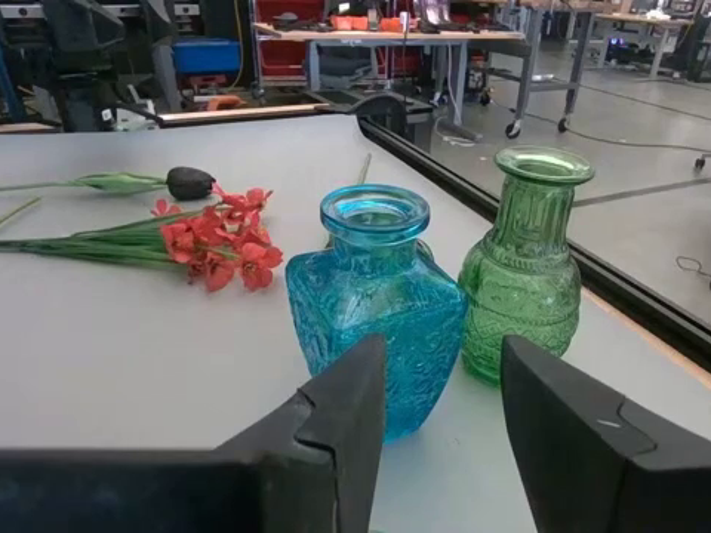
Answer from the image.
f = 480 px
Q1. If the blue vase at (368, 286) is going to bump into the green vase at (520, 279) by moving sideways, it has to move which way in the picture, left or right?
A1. right

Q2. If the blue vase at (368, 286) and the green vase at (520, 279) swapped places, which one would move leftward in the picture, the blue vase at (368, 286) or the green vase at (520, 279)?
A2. the green vase

